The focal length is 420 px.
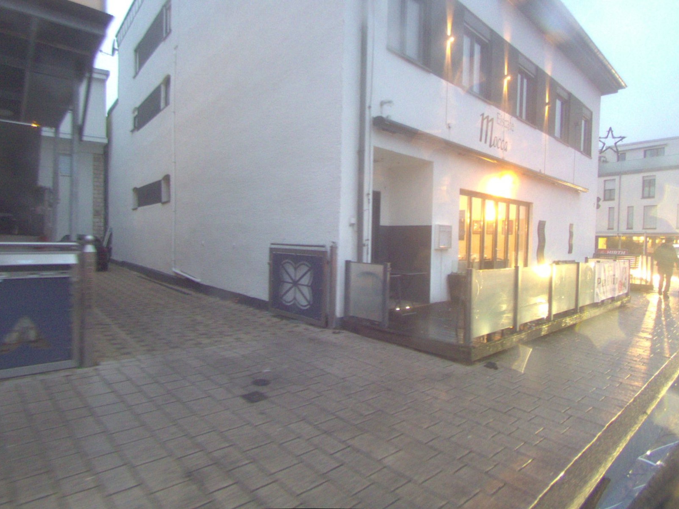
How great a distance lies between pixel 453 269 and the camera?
912cm

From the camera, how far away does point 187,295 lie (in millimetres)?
10614

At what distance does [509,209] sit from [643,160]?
46524mm

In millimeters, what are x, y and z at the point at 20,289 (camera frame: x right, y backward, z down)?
(-3123, -3937, 336)

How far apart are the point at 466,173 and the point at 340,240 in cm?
421

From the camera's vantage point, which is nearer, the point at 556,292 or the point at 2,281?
the point at 2,281

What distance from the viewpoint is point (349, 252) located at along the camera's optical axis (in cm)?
680

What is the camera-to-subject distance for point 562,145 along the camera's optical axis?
13.9m

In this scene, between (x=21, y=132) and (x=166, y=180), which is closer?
(x=21, y=132)

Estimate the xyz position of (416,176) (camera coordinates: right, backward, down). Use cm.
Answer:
(159, -882, -155)

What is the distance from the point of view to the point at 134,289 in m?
11.2

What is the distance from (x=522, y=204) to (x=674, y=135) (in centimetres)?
4672

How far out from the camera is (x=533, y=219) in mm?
12544

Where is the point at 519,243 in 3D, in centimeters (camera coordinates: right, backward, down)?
(497, -1201, -29)

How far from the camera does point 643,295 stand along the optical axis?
1303cm

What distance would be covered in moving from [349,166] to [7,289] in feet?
15.3

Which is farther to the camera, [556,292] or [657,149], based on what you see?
[657,149]

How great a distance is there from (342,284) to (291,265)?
1445 mm

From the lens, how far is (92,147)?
21.7 metres

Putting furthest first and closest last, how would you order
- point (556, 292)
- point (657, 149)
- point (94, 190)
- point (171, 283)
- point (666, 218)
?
1. point (657, 149)
2. point (666, 218)
3. point (94, 190)
4. point (171, 283)
5. point (556, 292)

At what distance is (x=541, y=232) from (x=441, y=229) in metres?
5.58

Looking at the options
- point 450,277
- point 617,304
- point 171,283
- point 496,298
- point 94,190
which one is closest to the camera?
point 496,298

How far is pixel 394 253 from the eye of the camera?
925 cm
